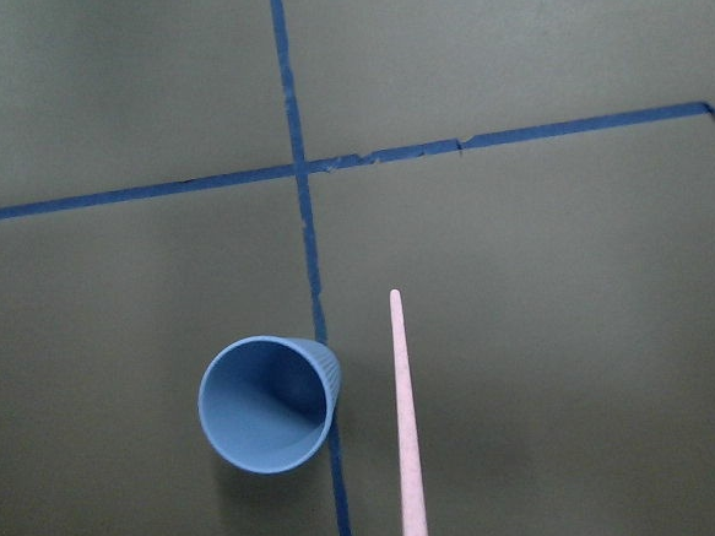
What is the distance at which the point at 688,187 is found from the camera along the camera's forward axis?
0.411m

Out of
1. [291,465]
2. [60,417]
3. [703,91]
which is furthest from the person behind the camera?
[60,417]

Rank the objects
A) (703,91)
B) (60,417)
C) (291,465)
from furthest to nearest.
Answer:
(60,417) → (703,91) → (291,465)

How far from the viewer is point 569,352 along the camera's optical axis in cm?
42.2

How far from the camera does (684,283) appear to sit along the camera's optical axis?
411 millimetres

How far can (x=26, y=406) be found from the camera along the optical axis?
485 millimetres

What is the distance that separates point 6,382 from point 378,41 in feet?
1.380

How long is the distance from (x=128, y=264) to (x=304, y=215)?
0.154 metres

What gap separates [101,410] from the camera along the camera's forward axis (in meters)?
0.475

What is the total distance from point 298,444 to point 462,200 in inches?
8.49

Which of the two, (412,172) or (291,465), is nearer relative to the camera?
(291,465)

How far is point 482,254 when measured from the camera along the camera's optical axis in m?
0.432

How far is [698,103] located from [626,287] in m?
0.145

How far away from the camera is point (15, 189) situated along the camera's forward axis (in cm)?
48.9

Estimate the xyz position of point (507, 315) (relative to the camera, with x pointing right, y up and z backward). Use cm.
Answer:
(11.4, -3.6, -42.9)

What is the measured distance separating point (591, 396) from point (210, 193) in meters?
0.336

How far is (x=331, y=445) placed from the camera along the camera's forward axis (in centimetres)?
44.6

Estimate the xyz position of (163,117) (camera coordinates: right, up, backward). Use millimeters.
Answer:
(-159, 124, -470)

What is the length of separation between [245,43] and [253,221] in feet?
0.473

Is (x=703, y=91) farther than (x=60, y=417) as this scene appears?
No

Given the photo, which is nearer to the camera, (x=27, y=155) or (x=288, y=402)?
(x=288, y=402)

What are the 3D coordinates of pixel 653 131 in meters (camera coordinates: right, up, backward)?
(0.219, 0.101, -0.415)

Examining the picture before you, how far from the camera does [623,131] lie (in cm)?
41.8
